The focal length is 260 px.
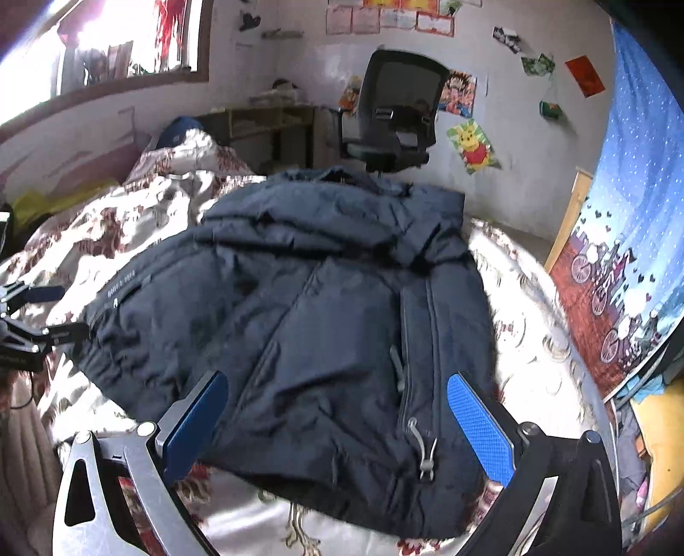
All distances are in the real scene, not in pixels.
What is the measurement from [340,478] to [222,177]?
84.6cm

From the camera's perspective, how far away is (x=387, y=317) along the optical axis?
278 mm

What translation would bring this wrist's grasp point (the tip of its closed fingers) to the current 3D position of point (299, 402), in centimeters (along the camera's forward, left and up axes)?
(8.1, 3.4, -5.4)

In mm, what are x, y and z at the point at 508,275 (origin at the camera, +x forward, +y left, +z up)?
(321, -247, 30)

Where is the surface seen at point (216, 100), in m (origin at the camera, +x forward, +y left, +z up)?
(1.103, 0.715, 1.158)

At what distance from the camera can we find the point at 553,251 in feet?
3.56

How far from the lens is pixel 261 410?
206 mm

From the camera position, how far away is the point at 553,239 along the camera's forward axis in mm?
1631

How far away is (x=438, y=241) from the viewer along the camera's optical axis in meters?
0.36

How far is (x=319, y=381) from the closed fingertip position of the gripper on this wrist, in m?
0.10

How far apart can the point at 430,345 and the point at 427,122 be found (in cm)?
121.0

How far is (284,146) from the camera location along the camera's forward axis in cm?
188.3

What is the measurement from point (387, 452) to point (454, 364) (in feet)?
0.36

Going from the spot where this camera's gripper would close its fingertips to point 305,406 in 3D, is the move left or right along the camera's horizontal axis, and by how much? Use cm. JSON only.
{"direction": "left", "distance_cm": 2.9}

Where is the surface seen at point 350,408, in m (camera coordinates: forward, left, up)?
(0.210, -0.011, -0.096)

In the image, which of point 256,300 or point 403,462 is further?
point 256,300

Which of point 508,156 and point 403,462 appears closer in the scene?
point 403,462

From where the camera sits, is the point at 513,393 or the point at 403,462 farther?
the point at 513,393

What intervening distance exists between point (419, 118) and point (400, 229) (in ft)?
3.27

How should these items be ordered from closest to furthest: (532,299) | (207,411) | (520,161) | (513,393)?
1. (207,411)
2. (513,393)
3. (532,299)
4. (520,161)

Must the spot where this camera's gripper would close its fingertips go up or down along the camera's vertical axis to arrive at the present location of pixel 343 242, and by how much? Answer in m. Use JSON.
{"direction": "up", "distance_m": 0.110}

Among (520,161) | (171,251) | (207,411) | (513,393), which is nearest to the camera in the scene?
(207,411)

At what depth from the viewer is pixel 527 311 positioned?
10.32 inches

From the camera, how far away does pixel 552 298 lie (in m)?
0.35

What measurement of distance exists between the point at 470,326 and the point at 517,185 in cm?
197.9

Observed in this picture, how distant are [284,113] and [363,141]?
2.098ft

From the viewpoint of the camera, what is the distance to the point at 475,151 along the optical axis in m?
1.51
